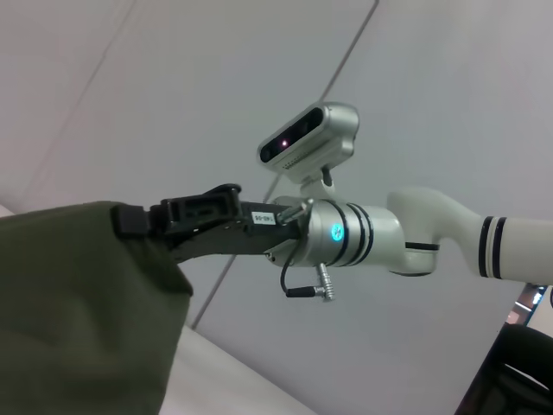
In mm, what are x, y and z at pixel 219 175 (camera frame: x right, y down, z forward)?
(-86, -60, 876)

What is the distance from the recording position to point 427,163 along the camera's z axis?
819 mm

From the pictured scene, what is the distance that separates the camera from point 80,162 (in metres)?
0.932

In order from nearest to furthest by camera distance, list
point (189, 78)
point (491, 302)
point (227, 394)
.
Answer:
point (227, 394), point (491, 302), point (189, 78)

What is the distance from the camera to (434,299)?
79.9 cm

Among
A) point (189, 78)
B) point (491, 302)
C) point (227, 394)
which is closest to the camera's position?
point (227, 394)

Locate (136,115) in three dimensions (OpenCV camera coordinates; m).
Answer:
(-0.233, -0.167, 0.921)

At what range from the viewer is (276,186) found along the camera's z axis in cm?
85.1

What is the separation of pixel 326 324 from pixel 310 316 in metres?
0.027

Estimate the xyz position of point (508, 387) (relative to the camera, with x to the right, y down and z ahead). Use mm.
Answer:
(999, 744, 2234)

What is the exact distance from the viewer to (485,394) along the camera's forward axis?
2297mm

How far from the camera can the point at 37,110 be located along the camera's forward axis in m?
0.959

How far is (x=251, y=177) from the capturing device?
0.863 metres

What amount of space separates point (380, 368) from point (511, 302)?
0.711ft

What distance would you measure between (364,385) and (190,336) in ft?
0.898

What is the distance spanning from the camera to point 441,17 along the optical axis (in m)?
0.851

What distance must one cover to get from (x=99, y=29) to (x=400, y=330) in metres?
0.731

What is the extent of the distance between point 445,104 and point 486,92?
0.063 metres

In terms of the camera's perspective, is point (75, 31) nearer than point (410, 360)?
No

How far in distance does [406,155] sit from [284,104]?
0.701 feet

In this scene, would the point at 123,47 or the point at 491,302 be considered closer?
the point at 491,302

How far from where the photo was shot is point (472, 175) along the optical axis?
80.8cm
